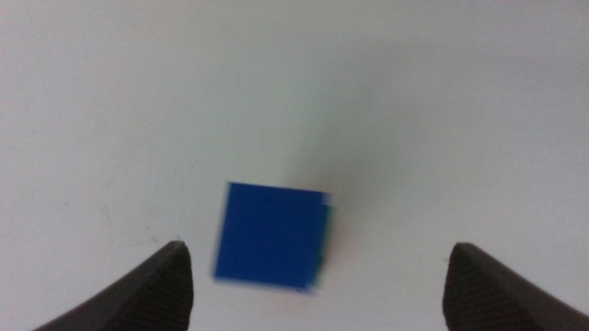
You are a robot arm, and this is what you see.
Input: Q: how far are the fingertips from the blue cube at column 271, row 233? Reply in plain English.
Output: Measured at the fingertips, my distance to the blue cube at column 271, row 233 is 10.3 cm.
